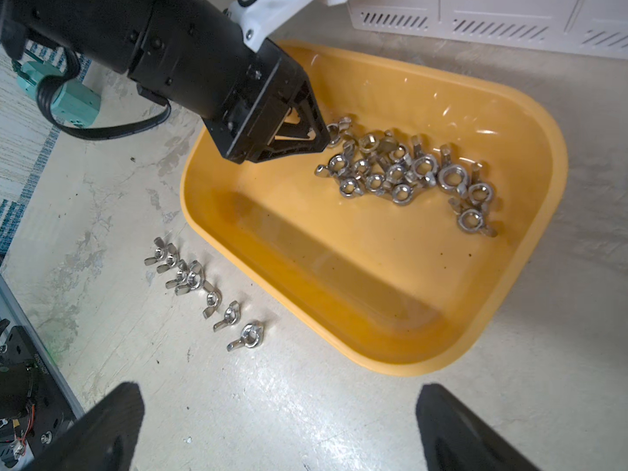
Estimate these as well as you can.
fingertips to the yellow box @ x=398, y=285 along approach axis: 124 millimetres
required lateral move for the yellow box: Right
